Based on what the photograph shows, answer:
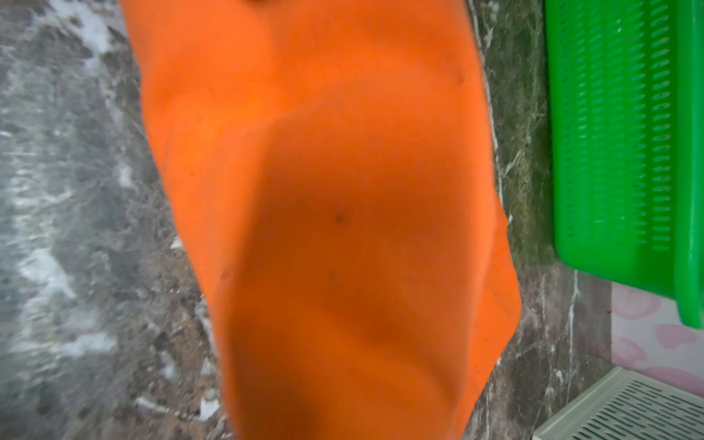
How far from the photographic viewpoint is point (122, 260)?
10.2 centimetres

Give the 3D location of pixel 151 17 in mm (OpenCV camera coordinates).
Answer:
(-75, -71, 92)

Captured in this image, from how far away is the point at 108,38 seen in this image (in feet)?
0.33

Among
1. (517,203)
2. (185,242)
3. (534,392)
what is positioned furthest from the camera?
(534,392)

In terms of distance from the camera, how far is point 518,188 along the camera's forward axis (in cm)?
24.4

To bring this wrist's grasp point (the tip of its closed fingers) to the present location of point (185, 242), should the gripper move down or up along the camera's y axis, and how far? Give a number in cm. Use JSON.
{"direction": "up", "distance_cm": 4.3}

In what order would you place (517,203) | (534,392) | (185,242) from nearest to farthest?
(185,242)
(517,203)
(534,392)

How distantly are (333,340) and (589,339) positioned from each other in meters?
0.43

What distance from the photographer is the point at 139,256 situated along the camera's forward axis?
0.10 metres

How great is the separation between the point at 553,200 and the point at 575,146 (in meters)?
0.06

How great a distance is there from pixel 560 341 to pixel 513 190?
0.631 ft

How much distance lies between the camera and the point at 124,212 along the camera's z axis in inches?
4.02

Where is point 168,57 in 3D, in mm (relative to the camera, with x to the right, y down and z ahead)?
(-66, -55, 90)

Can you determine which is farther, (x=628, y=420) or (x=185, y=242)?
(x=628, y=420)

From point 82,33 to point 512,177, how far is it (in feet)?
0.98

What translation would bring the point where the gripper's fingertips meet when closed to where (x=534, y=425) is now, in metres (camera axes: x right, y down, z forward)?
(0.199, 0.155, 0.170)

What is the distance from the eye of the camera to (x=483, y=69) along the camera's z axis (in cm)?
21.5

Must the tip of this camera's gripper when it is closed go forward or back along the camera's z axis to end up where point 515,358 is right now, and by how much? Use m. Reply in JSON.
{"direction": "forward", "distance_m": 0.150}

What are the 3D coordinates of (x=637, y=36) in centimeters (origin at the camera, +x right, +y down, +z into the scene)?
(23.6, -14.1, 20.2)

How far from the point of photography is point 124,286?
0.10m

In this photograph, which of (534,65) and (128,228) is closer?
(128,228)

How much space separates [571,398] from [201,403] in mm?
419

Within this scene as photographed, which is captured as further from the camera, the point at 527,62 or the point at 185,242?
the point at 527,62

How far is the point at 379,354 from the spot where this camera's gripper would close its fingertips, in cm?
1.9

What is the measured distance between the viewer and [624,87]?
0.688 ft

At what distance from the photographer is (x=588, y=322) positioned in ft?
1.09

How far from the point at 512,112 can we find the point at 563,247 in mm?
145
